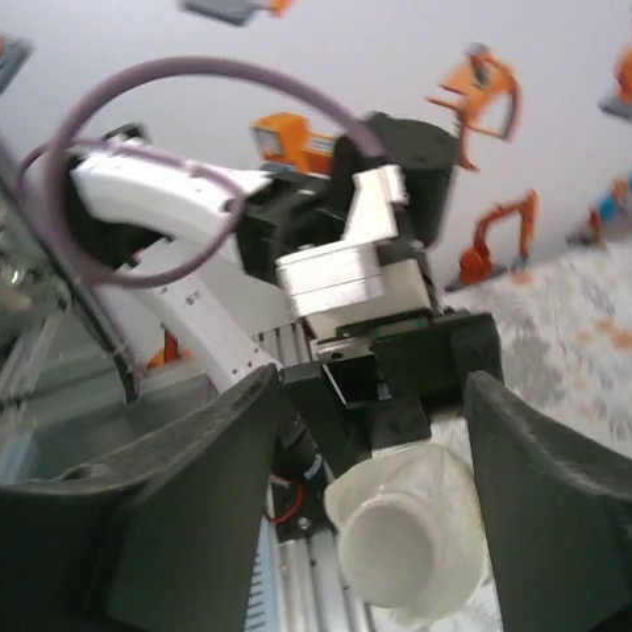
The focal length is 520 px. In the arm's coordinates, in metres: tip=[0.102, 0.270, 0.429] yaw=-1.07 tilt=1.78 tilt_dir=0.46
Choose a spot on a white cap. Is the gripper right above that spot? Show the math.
White cap: at (395, 551)
Spot straight below the gripper: (406, 487)
Error right in the image ≈ -0.002 m
Error up in the image ≈ -0.030 m
Image right, in the arm's axes = (cos(yaw), sin(yaw)) = (cos(-1.07), sin(-1.07)) = (0.480, -0.877)
Image up, in the arm's axes = (-sin(yaw), cos(yaw)) = (0.877, 0.480)
Move = error right * image right + error up * image up = -0.002 * (0.480, -0.877) + (-0.030) * (0.877, 0.480) = (-0.027, -0.013) m
Target = tip + move = (0.102, 0.270) + (-0.027, -0.013) = (0.075, 0.257) m
Distance to move = sqrt((-0.027)^2 + (-0.013)^2) = 0.030 m
Lined up (within 0.02 m)? 0.030 >= 0.02, so no
